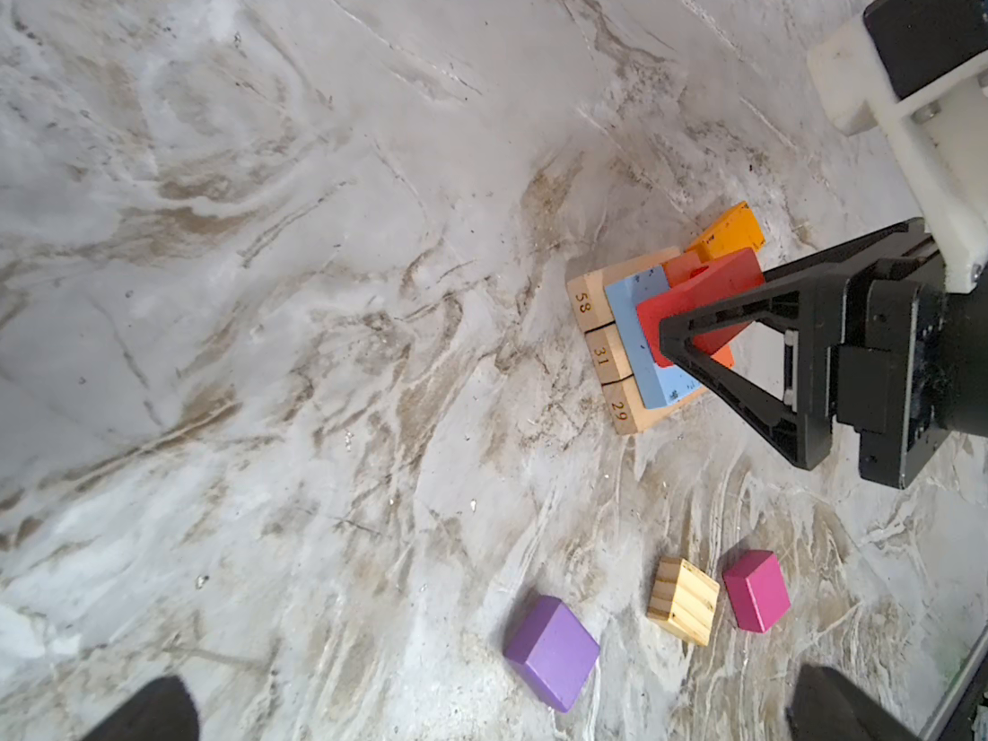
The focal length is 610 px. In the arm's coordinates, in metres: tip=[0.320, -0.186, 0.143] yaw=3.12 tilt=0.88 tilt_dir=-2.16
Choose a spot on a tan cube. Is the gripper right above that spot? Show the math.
Tan cube: pixel (684, 592)
Where the gripper would land: (275, 616)
Gap right in the image: about 0.186 m
Gap up in the image: about -0.003 m
Image right, in the arm's axes = (cos(yaw), sin(yaw)) = (cos(3.12), sin(3.12)) = (-1.000, 0.022)
Image up, in the arm's axes = (-sin(yaw), cos(yaw)) = (-0.022, -1.000)
Move = gap right * image right + gap up * image up = 0.186 * (-1.000, 0.022) + (-0.003) * (-0.022, -1.000) = (-0.186, 0.007) m
Target = tip + move = (0.320, -0.186) + (-0.186, 0.007) = (0.134, -0.179) m
Length of the move = sqrt((-0.186)^2 + 0.007^2) = 0.186 m
Lined up (within 0.02 m)? 0.186 >= 0.02, so no
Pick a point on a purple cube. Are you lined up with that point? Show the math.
Purple cube: pixel (552, 648)
Where the gripper would land: (275, 616)
Gap right in the image: about 0.105 m
Gap up in the image: about -0.018 m
Image right, in the arm's axes = (cos(yaw), sin(yaw)) = (cos(3.12), sin(3.12)) = (-1.000, 0.022)
Image up, in the arm's axes = (-sin(yaw), cos(yaw)) = (-0.022, -1.000)
Move = gap right * image right + gap up * image up = 0.105 * (-1.000, 0.022) + (-0.018) * (-0.022, -1.000) = (-0.105, 0.020) m
Target = tip + move = (0.320, -0.186) + (-0.105, 0.020) = (0.215, -0.166) m
Length of the move = sqrt((-0.105)^2 + 0.020^2) = 0.107 m
Lined up (within 0.02 m)? 0.107 >= 0.02, so no
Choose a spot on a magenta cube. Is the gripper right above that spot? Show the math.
Magenta cube: pixel (756, 584)
Where the gripper would land: (275, 616)
Gap right in the image: about 0.244 m
Gap up in the image: about -0.003 m
Image right, in the arm's axes = (cos(yaw), sin(yaw)) = (cos(3.12), sin(3.12)) = (-1.000, 0.022)
Image up, in the arm's axes = (-sin(yaw), cos(yaw)) = (-0.022, -1.000)
Move = gap right * image right + gap up * image up = 0.244 * (-1.000, 0.022) + (-0.003) * (-0.022, -1.000) = (-0.244, 0.008) m
Target = tip + move = (0.320, -0.186) + (-0.244, 0.008) = (0.076, -0.178) m
Length of the move = sqrt((-0.244)^2 + 0.008^2) = 0.244 m
Lined up (within 0.02 m)? 0.244 >= 0.02, so no
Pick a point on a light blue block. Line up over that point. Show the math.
Light blue block: pixel (666, 382)
Where the gripper would land: (275, 616)
Gap right in the image: about 0.165 m
Gap up in the image: about 0.088 m
Image right, in the arm's axes = (cos(yaw), sin(yaw)) = (cos(3.12), sin(3.12)) = (-1.000, 0.022)
Image up, in the arm's axes = (-sin(yaw), cos(yaw)) = (-0.022, -1.000)
Move = gap right * image right + gap up * image up = 0.165 * (-1.000, 0.022) + 0.088 * (-0.022, -1.000) = (-0.167, -0.084) m
Target = tip + move = (0.320, -0.186) + (-0.167, -0.084) = (0.153, -0.270) m
Length of the move = sqrt((-0.167)^2 + (-0.084)^2) = 0.187 m
Already lined up (within 0.02 m)? 0.187 >= 0.02, so no
